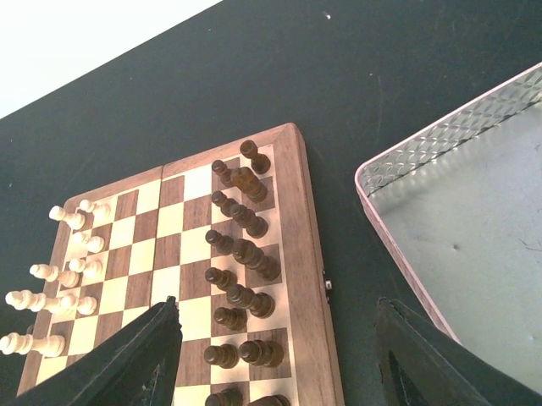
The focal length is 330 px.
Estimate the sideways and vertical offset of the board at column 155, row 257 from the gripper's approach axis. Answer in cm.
11 centimeters to the left and 10 centimeters down.

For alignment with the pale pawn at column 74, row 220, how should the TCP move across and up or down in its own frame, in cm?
21 centimeters to the left and 10 centimeters down.

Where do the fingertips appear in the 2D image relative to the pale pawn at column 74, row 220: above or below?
Below.

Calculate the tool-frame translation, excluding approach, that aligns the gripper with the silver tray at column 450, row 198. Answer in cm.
13 centimeters to the right and 3 centimeters down.

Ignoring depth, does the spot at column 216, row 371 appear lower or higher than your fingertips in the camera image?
Lower.

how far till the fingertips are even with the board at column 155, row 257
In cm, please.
17 centimeters.

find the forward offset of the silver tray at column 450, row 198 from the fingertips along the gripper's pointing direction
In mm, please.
146 millimeters.

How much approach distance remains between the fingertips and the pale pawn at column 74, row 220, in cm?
23 centimeters.

